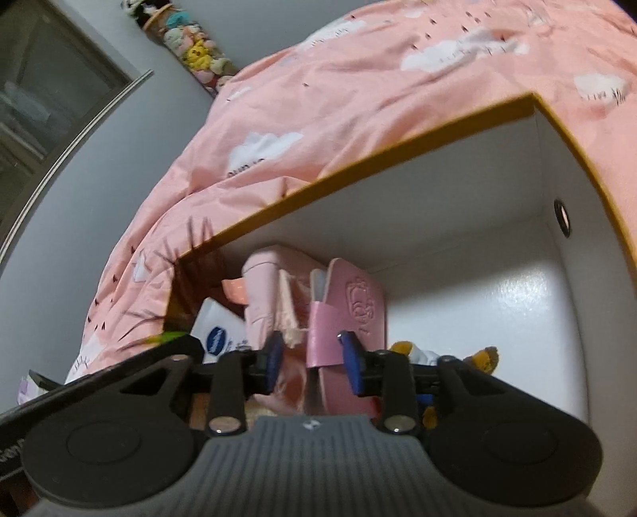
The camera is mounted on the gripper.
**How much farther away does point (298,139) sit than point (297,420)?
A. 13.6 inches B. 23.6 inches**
A. 13.6 inches

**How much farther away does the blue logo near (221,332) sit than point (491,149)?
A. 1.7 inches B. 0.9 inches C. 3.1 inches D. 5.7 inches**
C. 3.1 inches

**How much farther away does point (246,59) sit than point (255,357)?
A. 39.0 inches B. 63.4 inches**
B. 63.4 inches

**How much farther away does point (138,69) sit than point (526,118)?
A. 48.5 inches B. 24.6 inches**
A. 48.5 inches

